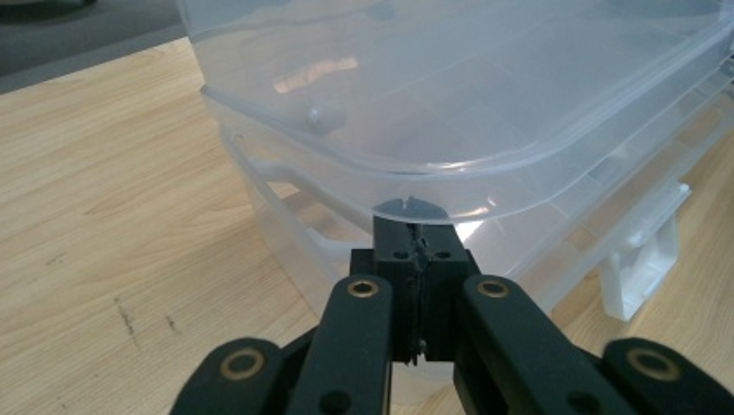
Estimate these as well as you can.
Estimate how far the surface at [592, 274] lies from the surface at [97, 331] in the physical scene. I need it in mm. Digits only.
343
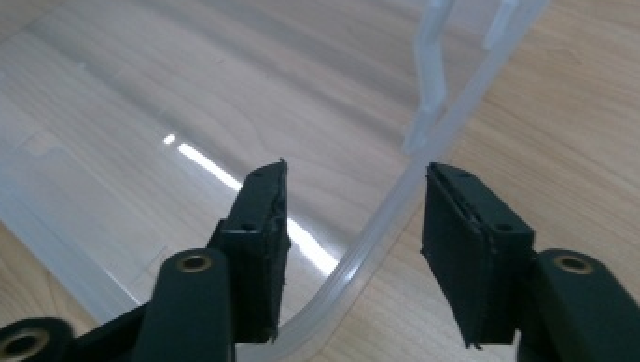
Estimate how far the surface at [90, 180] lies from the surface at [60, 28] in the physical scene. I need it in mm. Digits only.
141
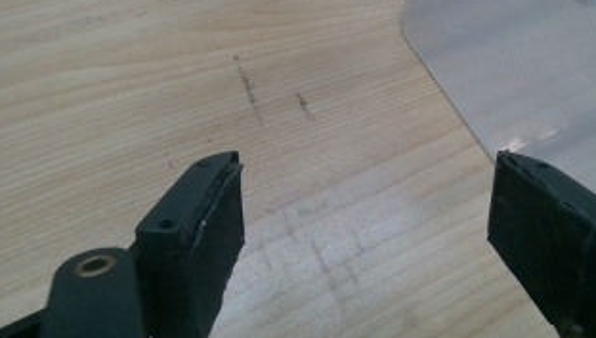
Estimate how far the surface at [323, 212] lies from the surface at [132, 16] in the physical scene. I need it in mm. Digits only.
144
